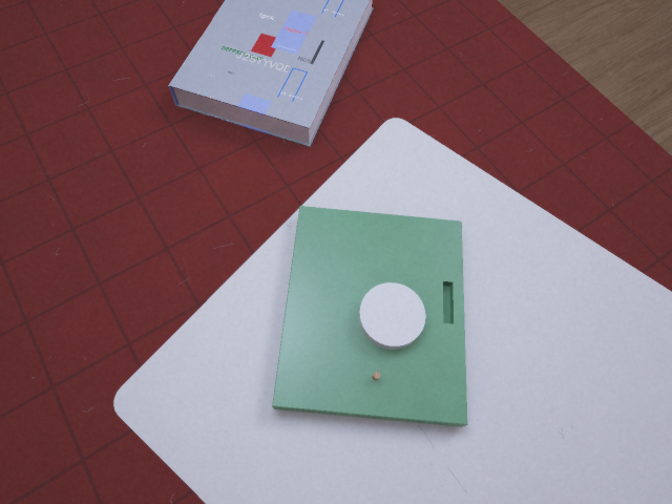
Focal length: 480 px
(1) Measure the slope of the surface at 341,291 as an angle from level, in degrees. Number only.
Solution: 0
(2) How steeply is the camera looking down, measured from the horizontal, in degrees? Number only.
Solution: 65
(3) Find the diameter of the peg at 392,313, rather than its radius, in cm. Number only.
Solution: 4
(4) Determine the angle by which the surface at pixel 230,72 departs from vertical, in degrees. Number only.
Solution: 90
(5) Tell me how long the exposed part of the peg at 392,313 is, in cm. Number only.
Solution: 1
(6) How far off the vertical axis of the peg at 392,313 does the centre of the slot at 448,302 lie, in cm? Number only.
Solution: 4
